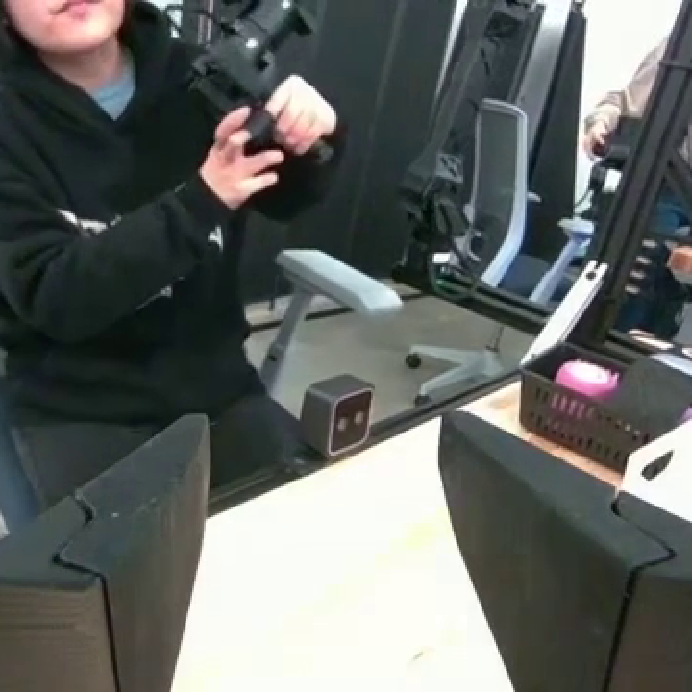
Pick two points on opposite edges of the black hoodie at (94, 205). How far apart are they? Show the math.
Real size ~ 35.7 cm
Endpoints: (62, 81), (151, 424)
Apparent size = sqrt((151 - 62)**2 + (424 - 81)**2) = 354 px
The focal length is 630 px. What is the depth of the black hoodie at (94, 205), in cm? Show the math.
Depth = focal length * real size / apparent size = 630 * 35.7 / 354 = 63.5 cm
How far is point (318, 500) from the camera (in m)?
0.426
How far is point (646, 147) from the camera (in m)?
0.657
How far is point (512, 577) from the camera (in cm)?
8.2
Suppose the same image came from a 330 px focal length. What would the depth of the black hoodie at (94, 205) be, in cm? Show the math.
Depth = focal length * real size / apparent size = 330 * 35.7 / 354 = 33.3 cm
